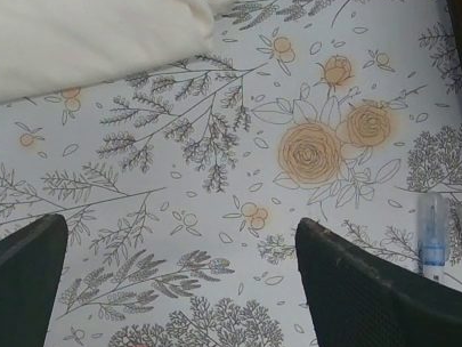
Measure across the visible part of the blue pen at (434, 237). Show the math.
Physical size ~ 1.6 cm
Endpoints: (419, 237), (448, 237)
Size in the image = 448 - 419 = 29 px
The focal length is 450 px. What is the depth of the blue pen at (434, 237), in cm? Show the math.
Distance from the camera = focal length * physical size / size in the image = 450 * 1.6 / 29 = 24.8 cm
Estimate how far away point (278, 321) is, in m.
0.268
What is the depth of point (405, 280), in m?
0.090
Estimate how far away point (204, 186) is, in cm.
27.8
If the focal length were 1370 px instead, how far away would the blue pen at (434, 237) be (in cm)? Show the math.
Distance from the camera = focal length * physical size / size in the image = 1370 * 1.6 / 29 = 75.6 cm
